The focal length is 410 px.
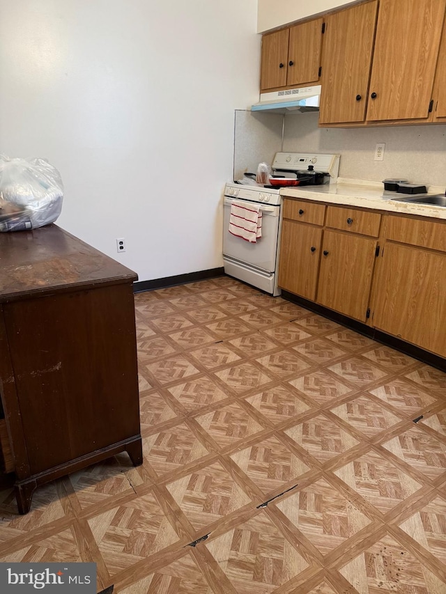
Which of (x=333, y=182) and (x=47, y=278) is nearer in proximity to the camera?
(x=47, y=278)

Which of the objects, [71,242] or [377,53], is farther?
[377,53]

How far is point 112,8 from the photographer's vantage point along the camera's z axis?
9.46ft

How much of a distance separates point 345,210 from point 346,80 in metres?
0.99

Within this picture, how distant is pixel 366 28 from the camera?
8.86 ft

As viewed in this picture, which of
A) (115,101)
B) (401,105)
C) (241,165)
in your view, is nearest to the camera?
(401,105)

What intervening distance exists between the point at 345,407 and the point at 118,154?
2457mm

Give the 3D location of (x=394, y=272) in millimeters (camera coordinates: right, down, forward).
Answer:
(1037, -147, 2469)

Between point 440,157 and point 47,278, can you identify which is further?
point 440,157

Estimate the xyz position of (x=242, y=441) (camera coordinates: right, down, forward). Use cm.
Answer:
(8, 63, 179)

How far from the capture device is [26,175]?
6.61 feet

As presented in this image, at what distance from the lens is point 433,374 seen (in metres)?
2.35

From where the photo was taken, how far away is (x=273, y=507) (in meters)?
1.47

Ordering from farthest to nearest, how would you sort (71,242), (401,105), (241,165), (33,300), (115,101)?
(241,165) → (115,101) → (401,105) → (71,242) → (33,300)

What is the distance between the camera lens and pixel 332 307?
296cm

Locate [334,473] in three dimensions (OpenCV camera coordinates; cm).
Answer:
(44, 70, 162)

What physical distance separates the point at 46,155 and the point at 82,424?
7.13ft

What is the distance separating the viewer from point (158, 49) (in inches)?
123

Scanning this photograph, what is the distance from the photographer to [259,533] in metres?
1.37

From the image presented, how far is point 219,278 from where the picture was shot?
3973 mm

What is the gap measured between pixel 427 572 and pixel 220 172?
10.6 ft

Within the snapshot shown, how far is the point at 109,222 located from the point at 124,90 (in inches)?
39.1

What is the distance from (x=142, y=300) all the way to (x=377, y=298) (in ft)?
5.99
